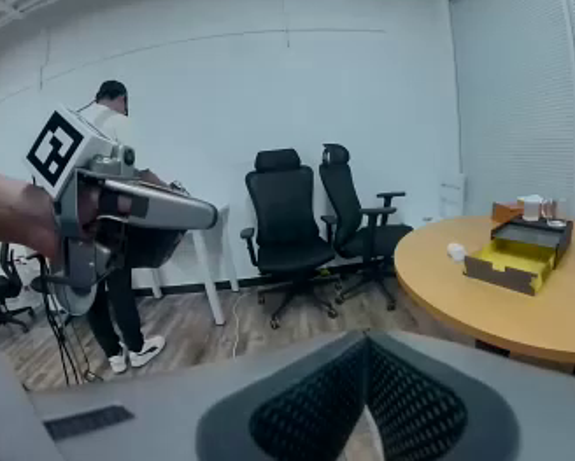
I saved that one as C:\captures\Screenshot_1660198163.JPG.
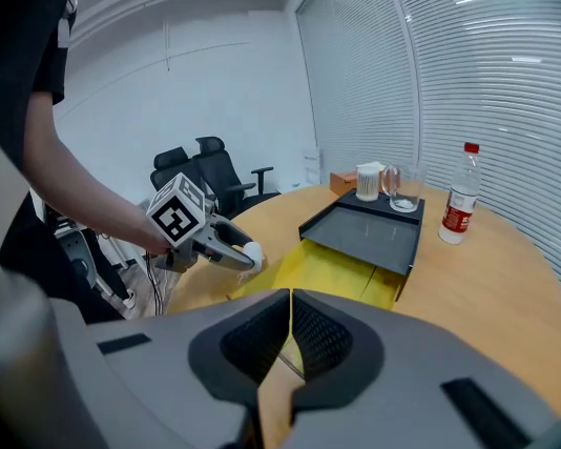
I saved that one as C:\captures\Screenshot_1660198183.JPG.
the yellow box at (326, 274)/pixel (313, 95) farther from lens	Pixel (313, 95)
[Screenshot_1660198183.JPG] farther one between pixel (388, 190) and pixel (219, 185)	Pixel (219, 185)
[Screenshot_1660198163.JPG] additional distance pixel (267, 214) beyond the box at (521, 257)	1.48 metres
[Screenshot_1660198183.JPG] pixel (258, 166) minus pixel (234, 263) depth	1.43 metres
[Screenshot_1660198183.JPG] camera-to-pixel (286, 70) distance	1.27 metres
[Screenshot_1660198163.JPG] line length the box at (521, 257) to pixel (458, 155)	1.61 metres
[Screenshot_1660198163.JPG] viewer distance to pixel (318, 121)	2.05 metres
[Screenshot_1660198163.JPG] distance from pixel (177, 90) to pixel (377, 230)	2.00 metres
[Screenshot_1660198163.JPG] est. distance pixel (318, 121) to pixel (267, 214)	0.85 metres
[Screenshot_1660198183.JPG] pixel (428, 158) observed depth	0.55 metres
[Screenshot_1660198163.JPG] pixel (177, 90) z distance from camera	2.10 metres
